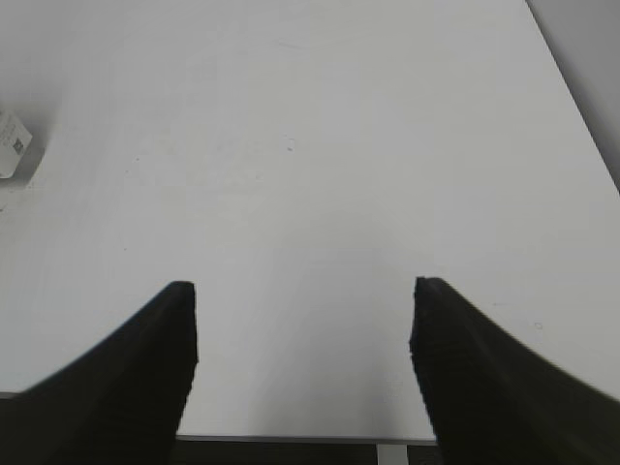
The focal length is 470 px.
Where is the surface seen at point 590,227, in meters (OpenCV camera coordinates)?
(0.248, 0.011, 0.428)

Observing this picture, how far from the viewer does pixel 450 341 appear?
0.314 feet

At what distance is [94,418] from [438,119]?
48.9cm

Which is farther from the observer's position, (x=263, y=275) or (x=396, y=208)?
(x=396, y=208)

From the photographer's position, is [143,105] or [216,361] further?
[143,105]

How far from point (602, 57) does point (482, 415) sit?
0.585 meters

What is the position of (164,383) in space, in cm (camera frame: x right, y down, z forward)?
(-3.0, 3.4, 9.6)

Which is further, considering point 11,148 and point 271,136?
point 271,136

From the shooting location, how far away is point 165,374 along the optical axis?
0.096 meters

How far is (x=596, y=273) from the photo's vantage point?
39.8 centimetres

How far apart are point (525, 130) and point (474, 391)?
474 millimetres

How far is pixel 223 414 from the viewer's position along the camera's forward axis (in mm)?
323

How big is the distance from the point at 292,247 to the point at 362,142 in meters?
0.146

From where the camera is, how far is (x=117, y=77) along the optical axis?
53.3cm

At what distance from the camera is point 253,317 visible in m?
0.366

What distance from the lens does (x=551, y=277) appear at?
39.5cm

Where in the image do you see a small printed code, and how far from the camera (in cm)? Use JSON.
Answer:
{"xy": [16, 145], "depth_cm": 42.4}

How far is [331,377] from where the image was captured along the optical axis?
34.0 cm
